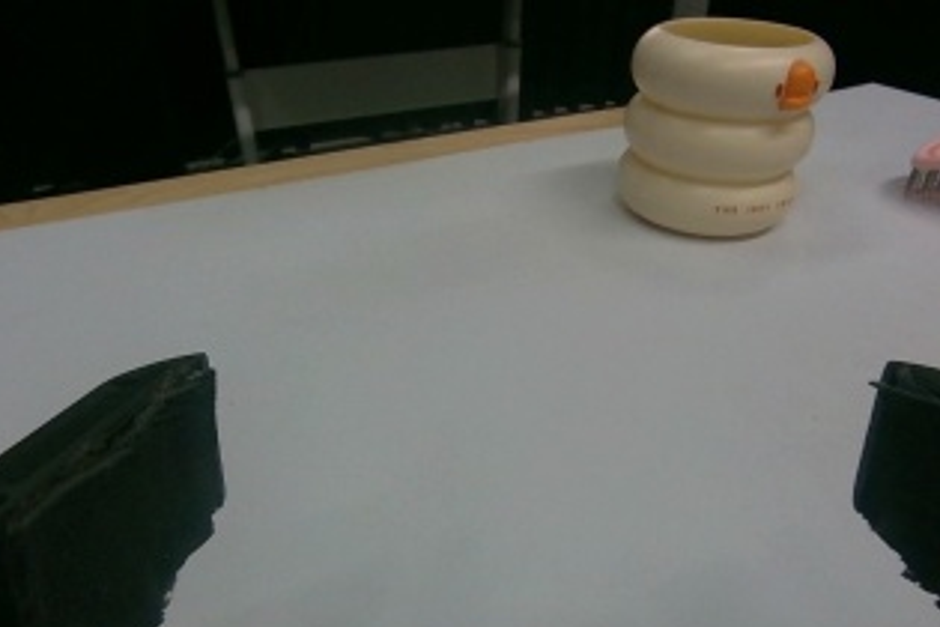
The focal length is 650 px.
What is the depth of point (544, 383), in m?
0.262
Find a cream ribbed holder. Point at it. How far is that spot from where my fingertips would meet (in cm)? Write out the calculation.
Where the fingertips would meet: at (532, 402), depth ≈ 11.4 cm
Cream ribbed holder: at (729, 73), depth ≈ 31.1 cm
Forward = object depth - fingertip depth = 31.1 - 11.4 = 19.7 cm
Right of the fingertips ≈ 11.2 cm
Down from the fingertips ≈ -14.5 cm
Straight-line distance = √(forward² + right² + down²) = √(19.7² + 11.2² + (-14.5)²) = 26.9 cm
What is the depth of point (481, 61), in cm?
181.7
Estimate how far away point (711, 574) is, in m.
0.191
